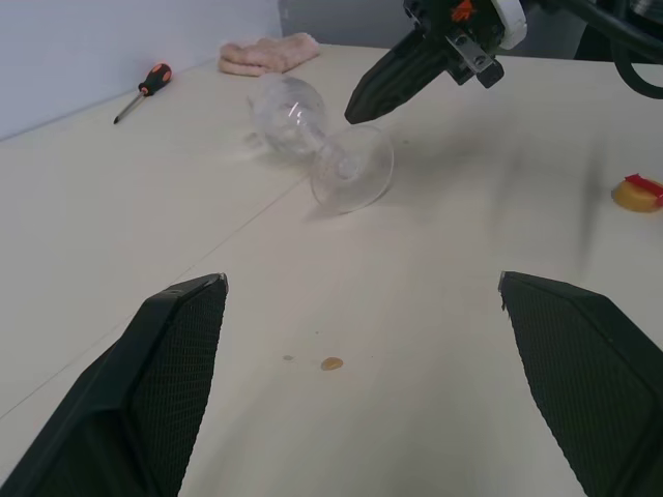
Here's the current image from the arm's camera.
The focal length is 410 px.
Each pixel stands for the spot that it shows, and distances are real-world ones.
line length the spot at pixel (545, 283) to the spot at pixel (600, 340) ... 0.023 m
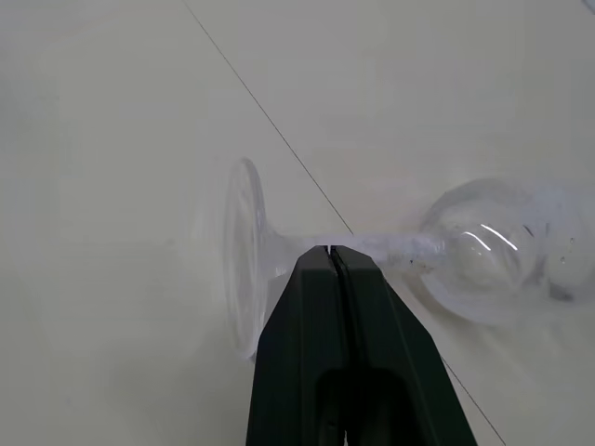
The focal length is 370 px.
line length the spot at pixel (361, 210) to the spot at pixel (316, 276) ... 0.137 m
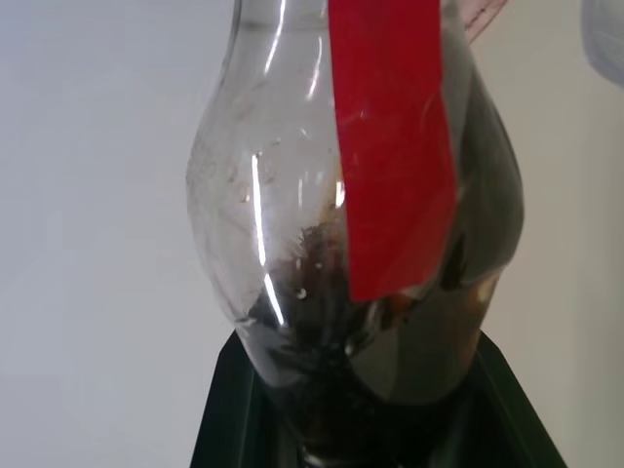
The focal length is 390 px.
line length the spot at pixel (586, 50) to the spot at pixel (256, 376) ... 0.379 m
